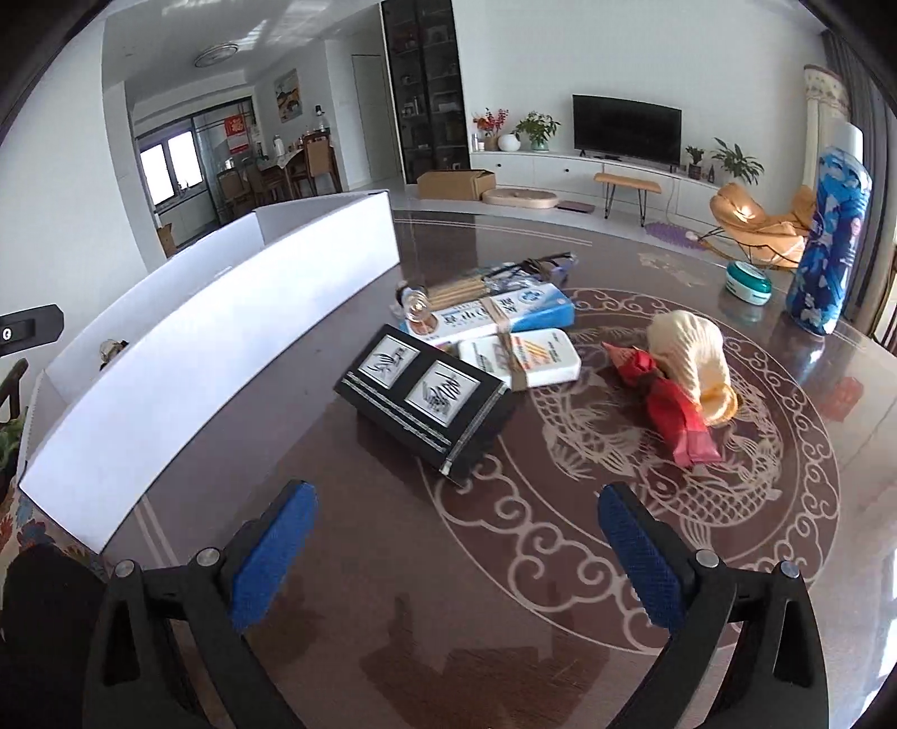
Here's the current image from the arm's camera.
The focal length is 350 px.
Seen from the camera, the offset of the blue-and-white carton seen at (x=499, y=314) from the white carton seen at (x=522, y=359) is 1.3 cm to the left, 3.7 cm up and 2.3 cm forward.
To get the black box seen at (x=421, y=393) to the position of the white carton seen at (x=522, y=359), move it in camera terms 6.7 cm to the right, 2.3 cm up and 5.6 cm forward.
